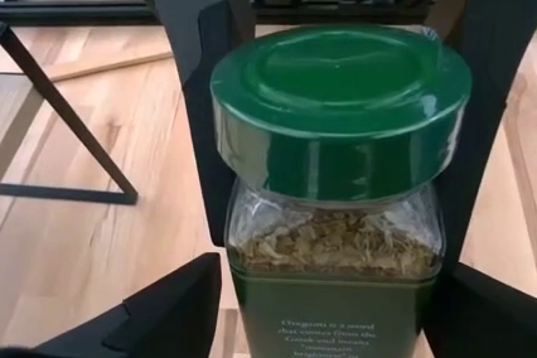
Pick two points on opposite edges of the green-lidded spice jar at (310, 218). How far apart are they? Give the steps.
Actual size: about 4.2 cm
Edge pixels: (229, 214), (442, 226)
Size in pixels = sqrt((442 - 229)^2 + (226 - 214)^2) = 213 px
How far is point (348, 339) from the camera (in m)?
0.091
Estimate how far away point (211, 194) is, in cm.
9.0
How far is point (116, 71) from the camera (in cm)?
44.2
